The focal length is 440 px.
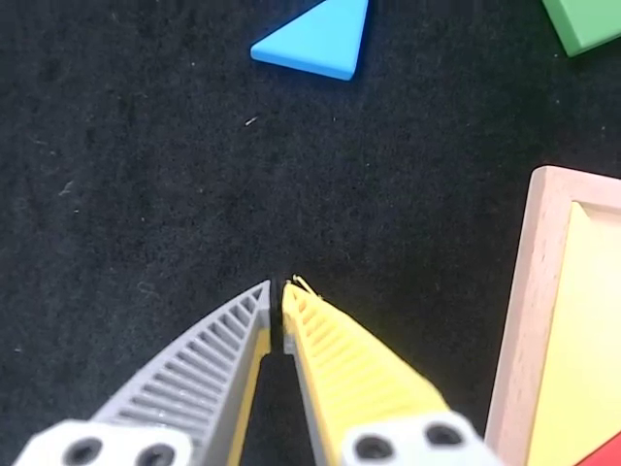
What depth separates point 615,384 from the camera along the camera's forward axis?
140 mm

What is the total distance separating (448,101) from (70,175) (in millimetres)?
124

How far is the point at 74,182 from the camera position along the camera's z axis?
0.456ft

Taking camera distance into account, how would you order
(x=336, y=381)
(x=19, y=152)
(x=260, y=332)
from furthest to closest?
(x=19, y=152), (x=260, y=332), (x=336, y=381)

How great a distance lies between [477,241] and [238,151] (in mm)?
84

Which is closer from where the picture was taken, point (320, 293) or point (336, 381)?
point (336, 381)

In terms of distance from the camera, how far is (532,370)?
0.449 ft

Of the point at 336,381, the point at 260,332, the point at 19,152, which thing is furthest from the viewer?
the point at 19,152

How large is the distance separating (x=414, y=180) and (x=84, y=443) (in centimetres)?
11.5

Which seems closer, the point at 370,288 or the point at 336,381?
the point at 336,381

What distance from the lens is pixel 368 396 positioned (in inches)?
3.40

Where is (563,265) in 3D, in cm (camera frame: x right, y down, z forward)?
(8.3, 1.2, 14.1)

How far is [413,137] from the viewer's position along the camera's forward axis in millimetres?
146

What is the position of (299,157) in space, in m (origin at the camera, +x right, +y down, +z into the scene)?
(0.000, -0.023, 0.143)

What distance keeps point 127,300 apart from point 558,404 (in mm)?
139

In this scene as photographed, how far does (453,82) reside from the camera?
0.484 feet

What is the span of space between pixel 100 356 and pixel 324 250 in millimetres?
77

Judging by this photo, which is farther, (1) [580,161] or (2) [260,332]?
(1) [580,161]

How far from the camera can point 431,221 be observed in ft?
0.475

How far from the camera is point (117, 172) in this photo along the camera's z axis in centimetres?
14.0

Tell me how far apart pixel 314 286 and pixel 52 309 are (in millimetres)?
81

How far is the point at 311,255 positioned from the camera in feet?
0.466

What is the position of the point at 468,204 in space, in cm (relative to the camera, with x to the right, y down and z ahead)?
(5.5, -0.8, 14.6)
